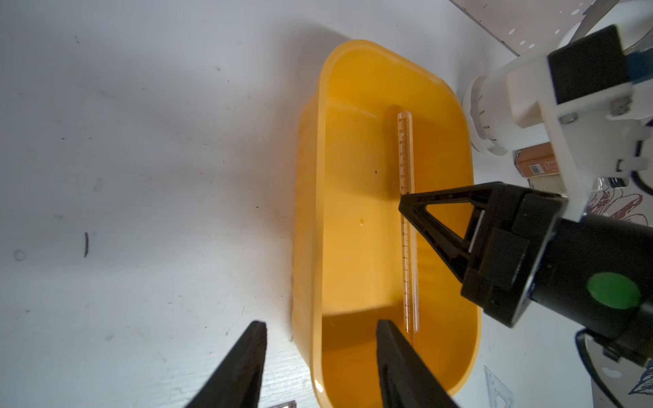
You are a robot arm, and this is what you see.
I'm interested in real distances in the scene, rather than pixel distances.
Q1. What is the Euclidean distance between point x=440, y=37 and point x=393, y=316?
A1. Approximately 36.1 cm.

Q2. Guess how far point x=487, y=290 is from the lens.
A2. Approximately 12.5 cm.

Q3. Which is further off, point x=281, y=207 or point x=408, y=114?
A3. Point x=408, y=114.

Q4. How far away from the viewer does point x=440, y=37 sit?
A4. Approximately 33.2 cm.

Q5. Please report the distance between the lens and point x=580, y=51.
A5. Approximately 12.2 cm.

Q6. What's the depth to point x=393, y=316?
A6. Approximately 23.3 cm.

Q7. Next, the distance between point x=580, y=51 and point x=408, y=114.
A7. Approximately 12.4 cm.

